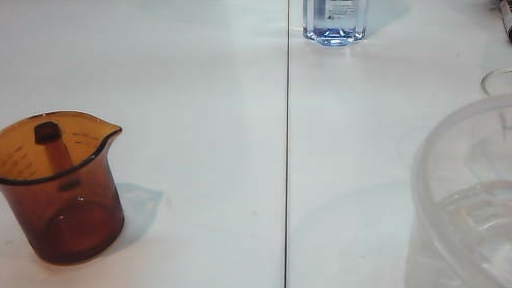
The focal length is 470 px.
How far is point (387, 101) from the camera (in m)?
0.369
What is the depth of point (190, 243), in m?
0.259
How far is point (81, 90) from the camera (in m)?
0.391
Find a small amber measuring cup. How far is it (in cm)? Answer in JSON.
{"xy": [46, 162], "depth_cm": 25.6}
